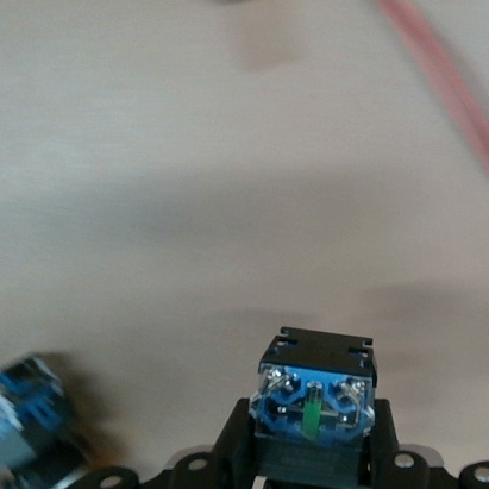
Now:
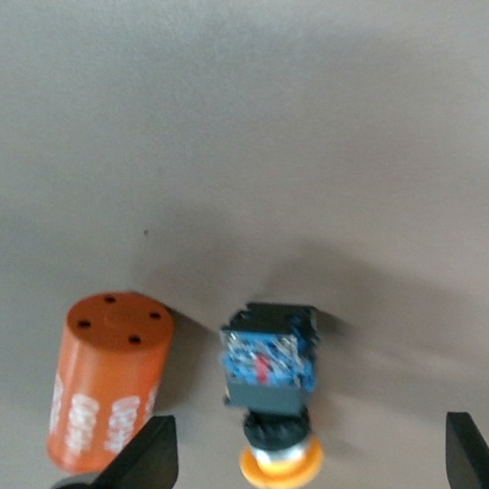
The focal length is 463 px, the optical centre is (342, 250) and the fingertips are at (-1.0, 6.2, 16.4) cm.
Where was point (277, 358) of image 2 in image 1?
out of view
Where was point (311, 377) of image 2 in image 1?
[45, 412]
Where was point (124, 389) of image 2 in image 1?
out of view
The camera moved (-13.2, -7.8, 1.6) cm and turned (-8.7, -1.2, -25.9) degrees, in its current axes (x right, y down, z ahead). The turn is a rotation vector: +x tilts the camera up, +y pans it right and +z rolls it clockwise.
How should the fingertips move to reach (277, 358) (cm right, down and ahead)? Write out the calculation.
Same point in image 1: out of view, so can't triangulate
Depth ≈ 18.9 cm
Right of the camera = (x - centre x) * depth / focal length = (277 - 342) * 18.9 / 463 = -2.7 cm
Down from the camera = (y - centre y) * depth / focal length = (358 - 250) * 18.9 / 463 = 4.4 cm
From the fingertips = (right, down, depth) - fingertips = (-2.7, 4.4, 18.9) - (-1.0, 6.2, 16.4) = (-1.7, -1.8, 2.5) cm
Would closing now pinch that exact spot? no
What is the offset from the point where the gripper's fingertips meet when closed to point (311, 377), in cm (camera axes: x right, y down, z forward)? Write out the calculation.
Same point in image 1: (45, 412)
Lens distortion: small
With the camera's turn undone = (45, 412) rotated by (8.7, 1.2, 25.9) degrees = (39, 200)
Disparity in x = 39 - 311 = -272 px
Pixels from centre = 39 - 342 = -303 px
Depth = (focal length * move right - pixels from centre * move ahead) / disparity = (463 * (-13.2) - (-303) * 1.6) / (-272) = (-6111.6 - (-484.8)) / (-272) = -5626.8 / (-272) = 20.7 cm
Right of the camera = (x - centre x) * depth / focal length = (311 - 342) * 20.7 / 463 = -1.4 cm
Down from the camera = (y - centre y) * depth / focal length = (377 - 250) * 20.7 / 463 = 5.7 cm
From the fingertips = (right, down, depth) - fingertips = (-1.4, 5.7, 20.7) - (-1.0, 6.2, 16.4) = (-0.4, -0.5, 4.3) cm
Would closing now pinch that exact spot? no
